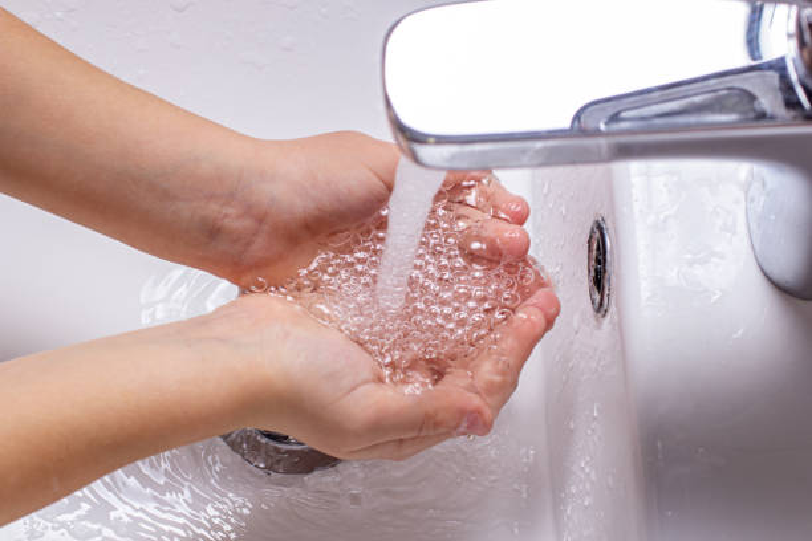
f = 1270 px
In this photo, of the point at (29, 281) and the point at (25, 371), the one closer to the camera is the point at (25, 371).
As far as I can tell, the chrome drain cover at (276, 452) is 666mm from the camera.
The picture puts the point at (220, 0) at a depth of 712mm.
